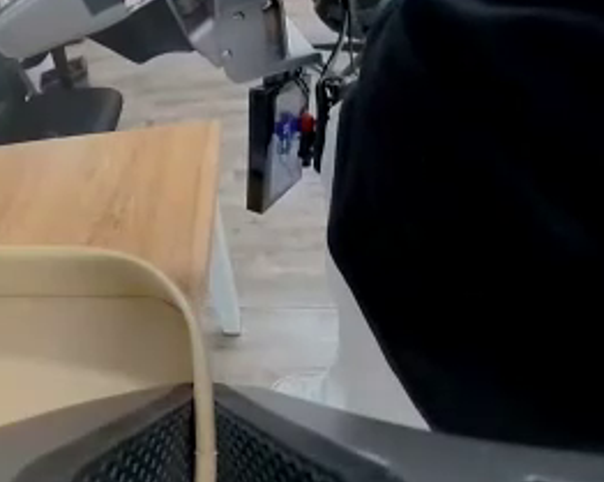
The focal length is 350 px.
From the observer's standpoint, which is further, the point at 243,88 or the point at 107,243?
the point at 243,88

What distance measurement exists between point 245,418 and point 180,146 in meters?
0.409

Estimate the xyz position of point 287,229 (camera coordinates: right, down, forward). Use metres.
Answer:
(-0.052, -0.041, 1.263)

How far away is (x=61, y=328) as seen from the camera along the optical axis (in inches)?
5.11

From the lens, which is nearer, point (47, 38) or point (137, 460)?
point (137, 460)

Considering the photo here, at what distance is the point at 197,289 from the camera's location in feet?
1.079

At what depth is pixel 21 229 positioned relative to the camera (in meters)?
0.347

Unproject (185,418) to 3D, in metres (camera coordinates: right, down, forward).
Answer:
(-0.032, 0.053, 0.094)

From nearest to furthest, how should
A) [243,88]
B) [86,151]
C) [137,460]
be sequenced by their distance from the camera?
1. [137,460]
2. [86,151]
3. [243,88]

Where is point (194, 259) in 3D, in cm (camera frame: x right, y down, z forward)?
(-10.9, 2.0, 34.7)

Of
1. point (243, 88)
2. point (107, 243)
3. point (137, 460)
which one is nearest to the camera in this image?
point (137, 460)

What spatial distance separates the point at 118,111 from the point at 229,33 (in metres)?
1.033

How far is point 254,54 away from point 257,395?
0.562 ft

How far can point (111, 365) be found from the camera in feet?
0.431

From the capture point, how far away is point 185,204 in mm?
382

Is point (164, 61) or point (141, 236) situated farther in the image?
point (164, 61)

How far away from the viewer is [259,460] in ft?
0.277

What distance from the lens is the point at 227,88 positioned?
5.484 ft

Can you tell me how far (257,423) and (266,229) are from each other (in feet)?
3.874

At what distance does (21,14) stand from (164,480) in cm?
19.2

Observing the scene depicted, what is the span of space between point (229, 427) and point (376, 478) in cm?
4.6

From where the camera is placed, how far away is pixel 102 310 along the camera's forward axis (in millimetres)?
135

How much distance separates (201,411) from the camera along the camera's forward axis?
9.8 cm
